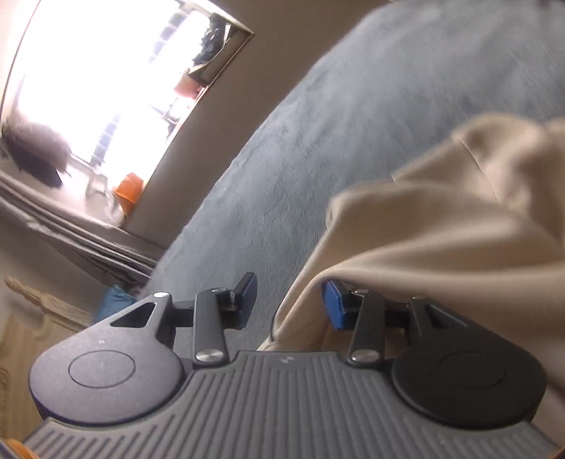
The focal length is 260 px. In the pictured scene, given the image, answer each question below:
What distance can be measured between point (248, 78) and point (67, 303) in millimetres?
1636

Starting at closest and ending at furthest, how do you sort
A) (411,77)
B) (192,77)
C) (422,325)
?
(422,325)
(411,77)
(192,77)

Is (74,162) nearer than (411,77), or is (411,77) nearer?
(411,77)

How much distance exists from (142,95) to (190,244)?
5.541 feet

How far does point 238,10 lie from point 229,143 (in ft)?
2.26

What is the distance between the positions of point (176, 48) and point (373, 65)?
178.8cm

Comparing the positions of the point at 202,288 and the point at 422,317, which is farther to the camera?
the point at 202,288

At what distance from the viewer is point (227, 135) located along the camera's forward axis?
1.29 meters

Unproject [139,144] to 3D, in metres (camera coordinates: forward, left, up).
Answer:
(1.902, 1.207, 0.625)

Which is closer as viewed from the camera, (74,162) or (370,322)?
(370,322)

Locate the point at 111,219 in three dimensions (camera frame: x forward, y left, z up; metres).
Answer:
(1.563, 1.202, 0.011)

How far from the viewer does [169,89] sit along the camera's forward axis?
1703mm

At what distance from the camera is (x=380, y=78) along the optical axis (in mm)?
343

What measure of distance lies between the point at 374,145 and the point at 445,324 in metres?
0.27

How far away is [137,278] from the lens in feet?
4.72

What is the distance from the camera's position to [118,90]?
62.68 inches

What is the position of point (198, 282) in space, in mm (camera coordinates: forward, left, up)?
(521, 181, -128)

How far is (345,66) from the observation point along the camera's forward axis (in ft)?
1.44

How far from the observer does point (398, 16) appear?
14.81 inches

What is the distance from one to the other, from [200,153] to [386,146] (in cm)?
122.4

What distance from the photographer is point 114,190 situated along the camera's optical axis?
1.46 m

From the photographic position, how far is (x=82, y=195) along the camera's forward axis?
168.7 centimetres

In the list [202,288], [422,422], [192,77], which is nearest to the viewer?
[422,422]
